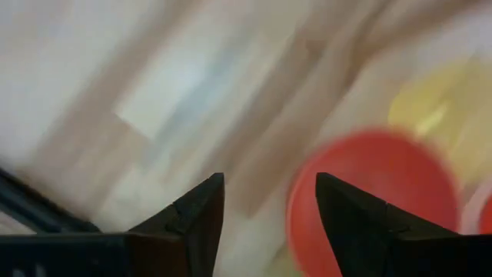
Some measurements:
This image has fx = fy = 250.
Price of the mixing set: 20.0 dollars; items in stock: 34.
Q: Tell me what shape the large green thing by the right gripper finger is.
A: The large thing by the right gripper finger is red rather than green, and it looks rounded.
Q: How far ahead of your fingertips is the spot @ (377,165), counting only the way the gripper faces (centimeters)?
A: approximately 13.3 cm
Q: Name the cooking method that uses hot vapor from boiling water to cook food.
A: Steaming
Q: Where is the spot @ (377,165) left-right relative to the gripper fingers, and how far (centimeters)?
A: right by 12.1 cm
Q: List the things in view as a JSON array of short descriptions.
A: ["two black gripper fingers", "large rounded red object", "part of another red object at the right edge", "blurry yellow object", "dark rod-like object at the lower left", "blurry pale and tan background surface"]
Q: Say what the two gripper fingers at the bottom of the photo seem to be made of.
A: Plastic or rubber
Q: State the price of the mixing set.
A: The mixing set costs 20.0 dollars.
